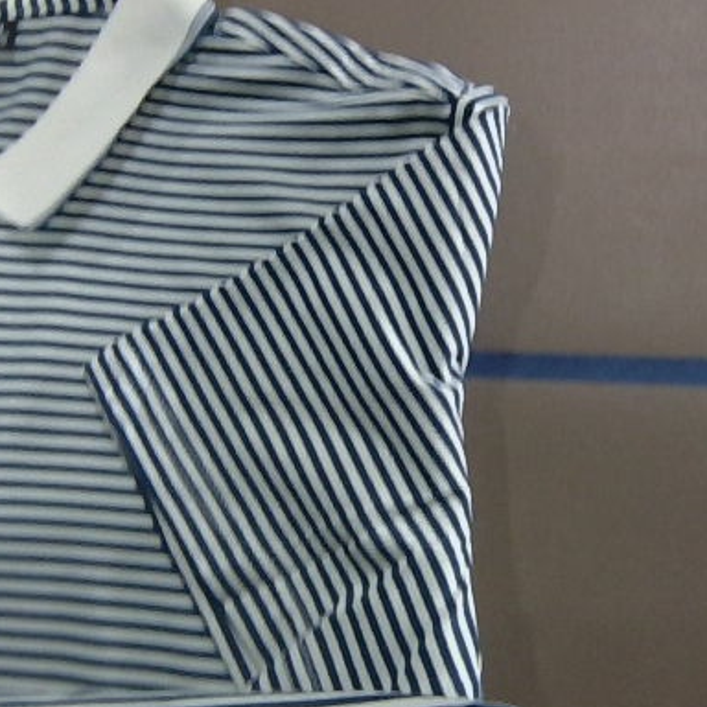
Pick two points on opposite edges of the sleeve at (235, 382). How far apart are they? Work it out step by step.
True size ≈ 13.2 cm
Endpoints: (88, 376), (460, 393)
Size in the image = √((460 - 88)² + (393 - 376)²) = 372 px
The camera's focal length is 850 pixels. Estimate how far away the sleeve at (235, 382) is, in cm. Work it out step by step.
Distance from the camera = focal length · true size / size in the image = 850 · 13.2 / 372 = 30.2 cm
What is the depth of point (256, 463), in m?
0.285
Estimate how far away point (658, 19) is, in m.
0.333
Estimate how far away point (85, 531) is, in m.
0.289
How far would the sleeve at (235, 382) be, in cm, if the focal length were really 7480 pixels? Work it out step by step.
Distance from the camera = focal length · true size / size in the image = 7480 · 13.2 / 372 = 265.4 cm
